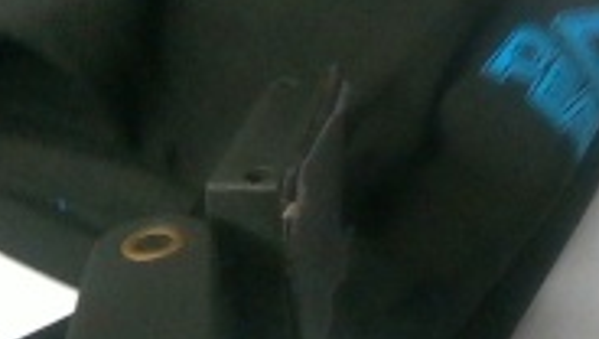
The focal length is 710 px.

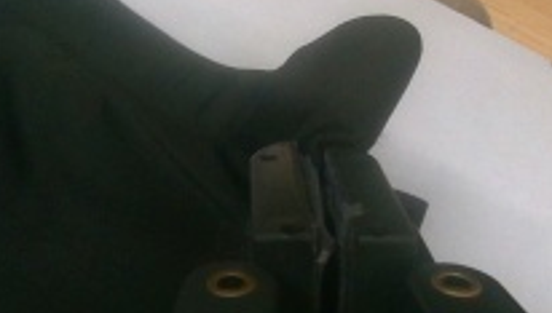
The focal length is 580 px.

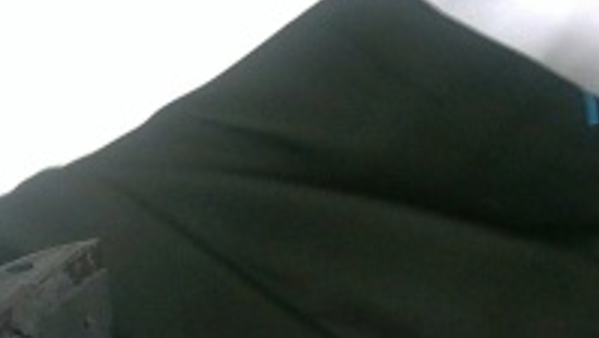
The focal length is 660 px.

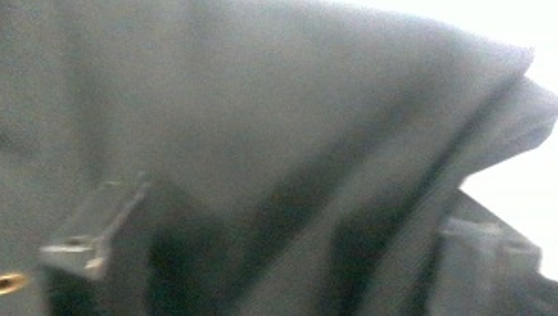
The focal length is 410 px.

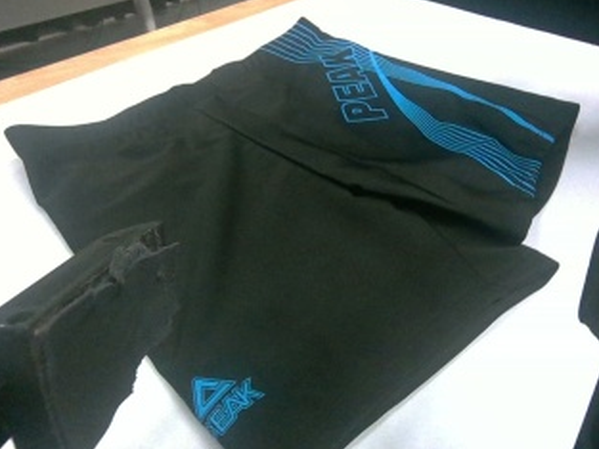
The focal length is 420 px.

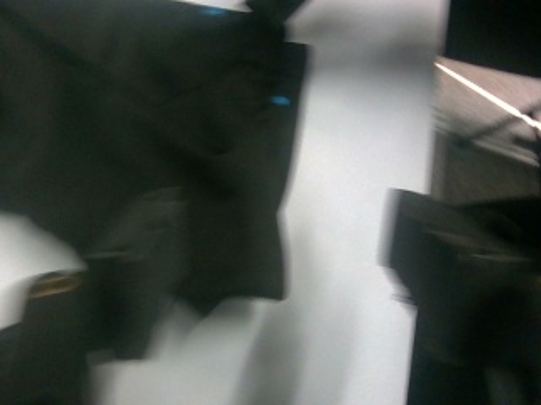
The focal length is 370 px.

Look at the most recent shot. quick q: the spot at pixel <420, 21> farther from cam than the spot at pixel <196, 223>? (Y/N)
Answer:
Y.
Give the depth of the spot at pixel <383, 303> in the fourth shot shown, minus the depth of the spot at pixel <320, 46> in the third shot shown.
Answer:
-6.0 in.
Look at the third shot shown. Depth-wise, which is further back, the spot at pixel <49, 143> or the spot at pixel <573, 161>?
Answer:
The spot at pixel <573, 161>.
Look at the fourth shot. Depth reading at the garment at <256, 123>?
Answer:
Roughly 3.7 in.
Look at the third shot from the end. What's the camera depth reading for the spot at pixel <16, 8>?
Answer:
Roughly 5.5 in.
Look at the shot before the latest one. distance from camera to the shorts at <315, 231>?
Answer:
Roughly 10.7 in.
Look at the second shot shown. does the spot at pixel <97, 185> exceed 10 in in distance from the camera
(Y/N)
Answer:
N.
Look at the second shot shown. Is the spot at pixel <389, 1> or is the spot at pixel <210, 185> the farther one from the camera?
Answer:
The spot at pixel <389, 1>.
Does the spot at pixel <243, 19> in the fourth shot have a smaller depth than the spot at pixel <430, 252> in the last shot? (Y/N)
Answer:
N.
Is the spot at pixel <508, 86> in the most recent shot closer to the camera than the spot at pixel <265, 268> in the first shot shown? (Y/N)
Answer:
N.
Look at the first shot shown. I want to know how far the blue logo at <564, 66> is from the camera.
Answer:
Roughly 4.6 in.
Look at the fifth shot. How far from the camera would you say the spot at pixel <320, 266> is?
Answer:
Roughly 9.9 in.
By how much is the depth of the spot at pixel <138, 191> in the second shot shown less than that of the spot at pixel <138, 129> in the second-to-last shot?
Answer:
7.3 in.
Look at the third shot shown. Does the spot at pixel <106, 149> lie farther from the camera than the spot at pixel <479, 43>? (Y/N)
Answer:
N.
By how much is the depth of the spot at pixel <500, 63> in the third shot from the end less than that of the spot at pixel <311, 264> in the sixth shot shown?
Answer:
3.0 in.
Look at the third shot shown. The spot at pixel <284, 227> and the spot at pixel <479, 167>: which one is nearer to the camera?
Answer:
The spot at pixel <284, 227>.
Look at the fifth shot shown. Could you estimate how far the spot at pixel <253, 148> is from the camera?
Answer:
Roughly 13.1 in.
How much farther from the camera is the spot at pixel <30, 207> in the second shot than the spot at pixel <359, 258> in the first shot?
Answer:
2.3 in.
